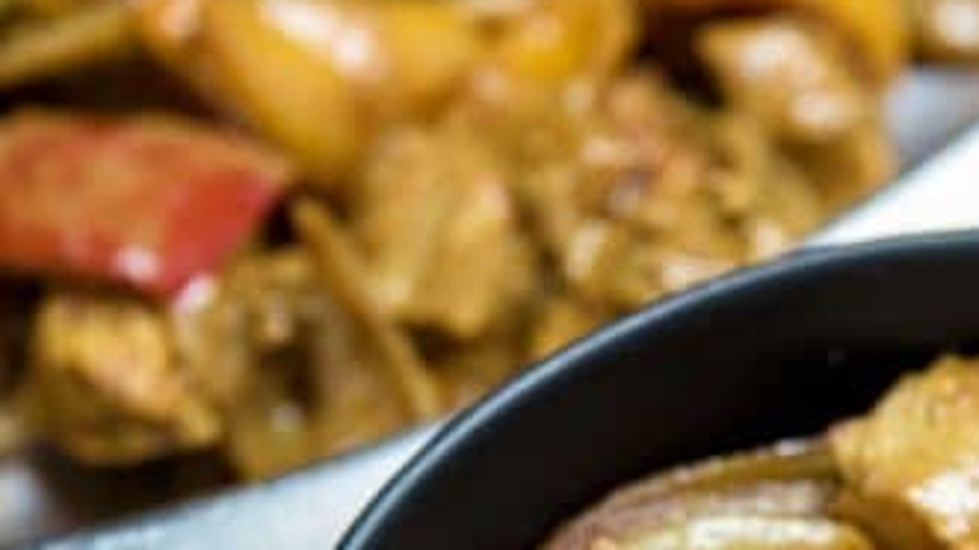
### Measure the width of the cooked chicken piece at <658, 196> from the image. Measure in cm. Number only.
3.1

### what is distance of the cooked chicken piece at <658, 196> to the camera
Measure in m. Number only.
0.590

